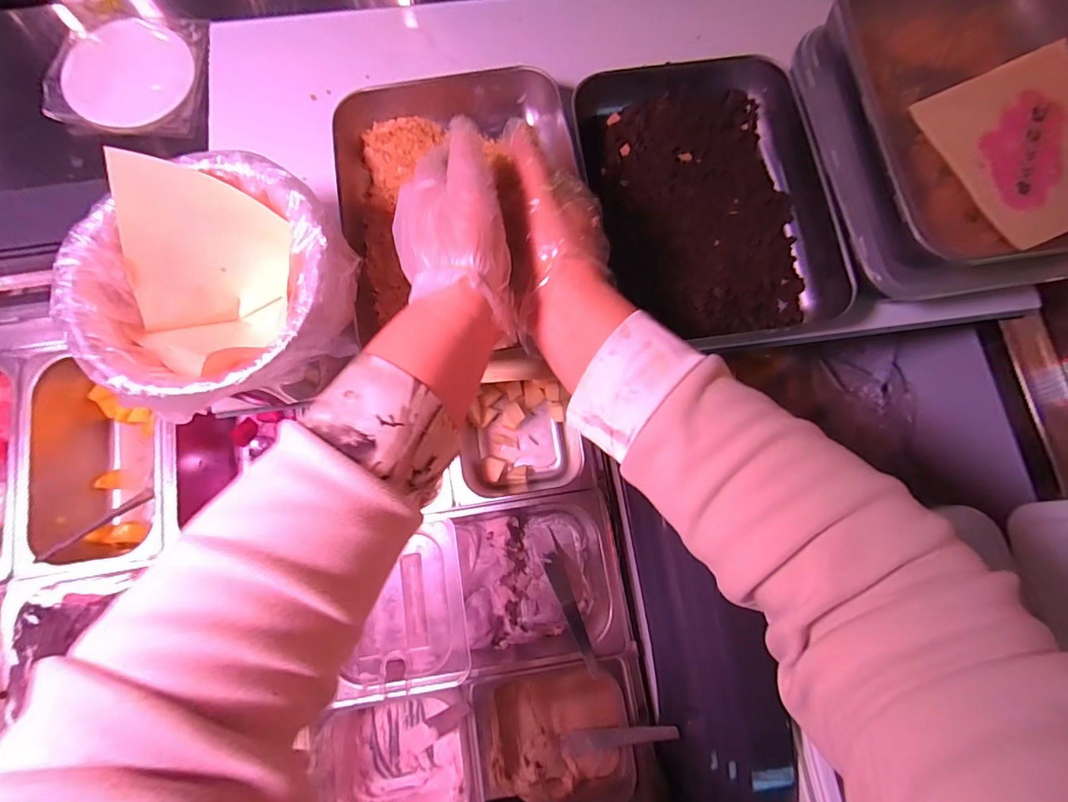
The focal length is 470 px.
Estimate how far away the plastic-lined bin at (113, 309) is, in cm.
34.2
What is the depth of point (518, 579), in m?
0.51
